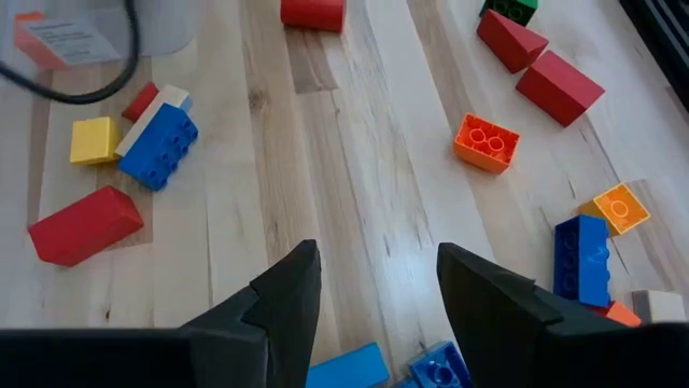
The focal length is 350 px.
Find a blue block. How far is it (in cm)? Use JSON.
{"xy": [149, 162], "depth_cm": 26.8}
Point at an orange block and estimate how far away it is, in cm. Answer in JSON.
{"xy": [487, 141], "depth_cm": 29.0}
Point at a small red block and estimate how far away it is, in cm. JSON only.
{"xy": [518, 44], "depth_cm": 31.9}
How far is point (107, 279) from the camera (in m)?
0.27
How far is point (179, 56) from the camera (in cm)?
34.0
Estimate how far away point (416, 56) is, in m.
0.35
